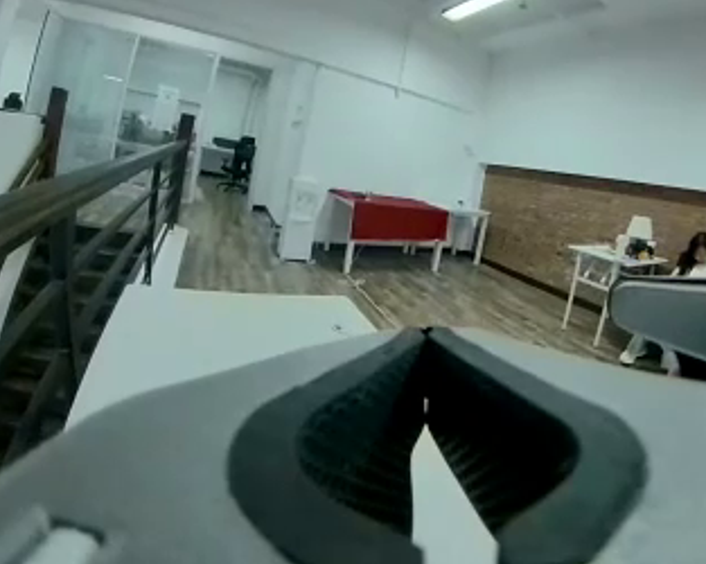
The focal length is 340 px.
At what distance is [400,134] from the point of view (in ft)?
11.914

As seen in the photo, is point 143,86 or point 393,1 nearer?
point 393,1

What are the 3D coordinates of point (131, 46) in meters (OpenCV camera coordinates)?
(-3.025, -2.719, 3.442)

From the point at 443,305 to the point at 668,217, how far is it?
6.865ft

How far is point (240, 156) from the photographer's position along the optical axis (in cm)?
612.5

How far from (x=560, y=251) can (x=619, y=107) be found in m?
1.606

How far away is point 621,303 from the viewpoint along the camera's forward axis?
0.393 feet

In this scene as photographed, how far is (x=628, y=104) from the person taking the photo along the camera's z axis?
7.010 feet

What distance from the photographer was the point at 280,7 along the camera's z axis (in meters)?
2.643

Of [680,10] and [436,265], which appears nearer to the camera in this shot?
[680,10]

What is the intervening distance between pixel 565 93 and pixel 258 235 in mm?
3771

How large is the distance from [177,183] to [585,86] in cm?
412.0

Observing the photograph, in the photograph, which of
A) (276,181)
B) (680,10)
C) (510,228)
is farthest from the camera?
(276,181)

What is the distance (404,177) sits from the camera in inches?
152.50

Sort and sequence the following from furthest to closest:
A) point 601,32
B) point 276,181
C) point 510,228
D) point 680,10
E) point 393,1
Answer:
point 276,181, point 510,228, point 393,1, point 601,32, point 680,10

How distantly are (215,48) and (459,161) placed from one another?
12.079 feet

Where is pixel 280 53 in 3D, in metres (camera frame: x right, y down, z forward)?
(-0.814, -2.178, 2.875)

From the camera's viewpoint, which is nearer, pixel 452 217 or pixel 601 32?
pixel 601 32

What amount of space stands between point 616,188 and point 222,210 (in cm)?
485.5

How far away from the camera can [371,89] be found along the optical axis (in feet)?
10.851

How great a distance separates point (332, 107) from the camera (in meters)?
3.276

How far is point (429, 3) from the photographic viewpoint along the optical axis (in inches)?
117.20

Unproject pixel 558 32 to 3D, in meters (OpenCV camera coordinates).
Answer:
(2.189, -2.615, 2.556)
